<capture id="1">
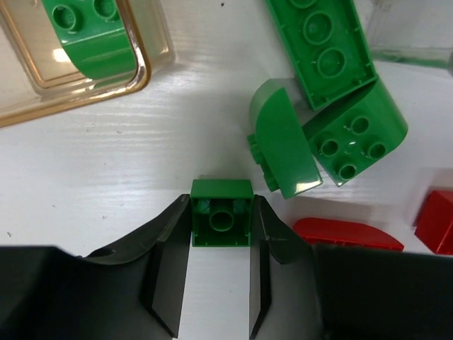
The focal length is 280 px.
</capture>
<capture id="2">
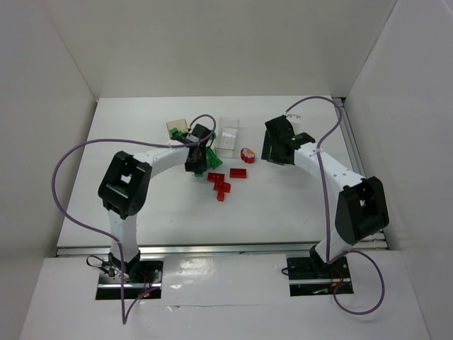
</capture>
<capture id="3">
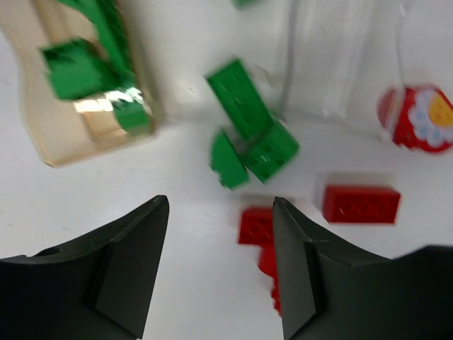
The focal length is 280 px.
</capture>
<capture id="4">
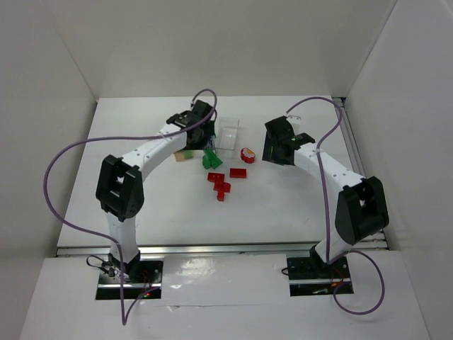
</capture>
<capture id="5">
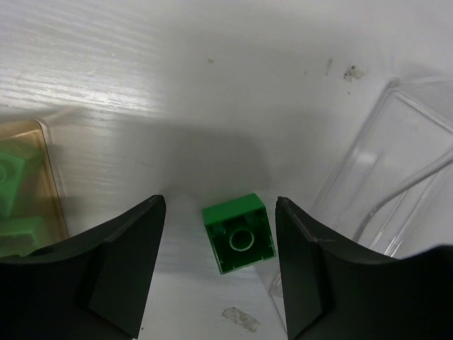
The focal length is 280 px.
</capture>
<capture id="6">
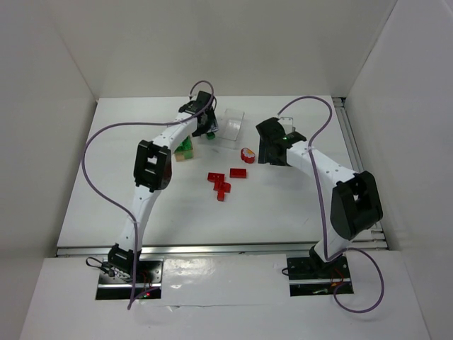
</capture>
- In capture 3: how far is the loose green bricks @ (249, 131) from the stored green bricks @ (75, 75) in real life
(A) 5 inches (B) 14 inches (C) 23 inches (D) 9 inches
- A
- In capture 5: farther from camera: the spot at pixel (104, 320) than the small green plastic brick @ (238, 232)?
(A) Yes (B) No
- B
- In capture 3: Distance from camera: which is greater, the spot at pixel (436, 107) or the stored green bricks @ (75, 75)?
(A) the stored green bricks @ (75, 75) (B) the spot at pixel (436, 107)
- B
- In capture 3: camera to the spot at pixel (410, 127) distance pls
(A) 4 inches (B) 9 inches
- B
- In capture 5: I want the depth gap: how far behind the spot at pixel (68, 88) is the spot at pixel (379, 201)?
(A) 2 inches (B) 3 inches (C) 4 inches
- A
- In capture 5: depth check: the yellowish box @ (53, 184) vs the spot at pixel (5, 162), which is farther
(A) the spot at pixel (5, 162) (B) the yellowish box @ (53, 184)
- B
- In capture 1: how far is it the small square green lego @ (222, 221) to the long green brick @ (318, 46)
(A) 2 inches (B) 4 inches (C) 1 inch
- B
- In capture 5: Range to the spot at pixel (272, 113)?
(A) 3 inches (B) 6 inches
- B
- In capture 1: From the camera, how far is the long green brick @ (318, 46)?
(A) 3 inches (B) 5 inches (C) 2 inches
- B
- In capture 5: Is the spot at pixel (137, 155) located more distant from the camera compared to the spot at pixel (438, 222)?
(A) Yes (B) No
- B
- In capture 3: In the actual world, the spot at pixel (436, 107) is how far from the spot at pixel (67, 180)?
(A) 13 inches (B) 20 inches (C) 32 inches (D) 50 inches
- A
